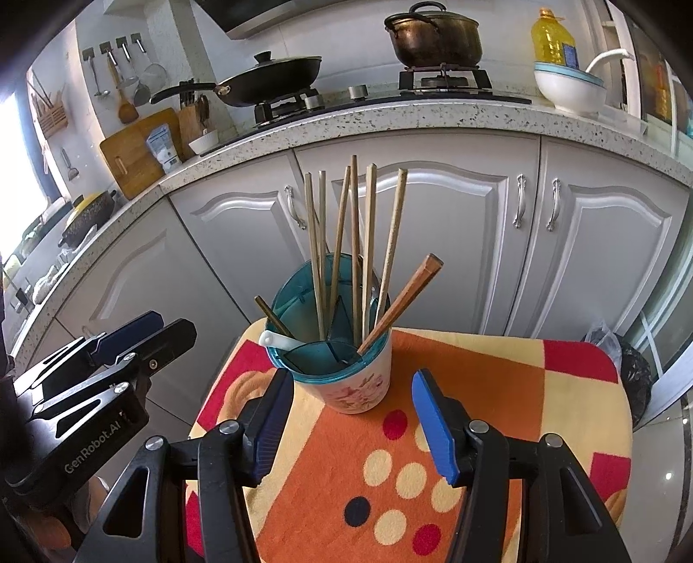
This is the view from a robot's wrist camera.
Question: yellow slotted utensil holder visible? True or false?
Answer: False.

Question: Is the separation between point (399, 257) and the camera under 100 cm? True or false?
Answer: True.

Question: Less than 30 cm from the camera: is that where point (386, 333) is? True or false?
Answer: True.

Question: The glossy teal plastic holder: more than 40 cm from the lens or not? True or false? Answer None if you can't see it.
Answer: False.

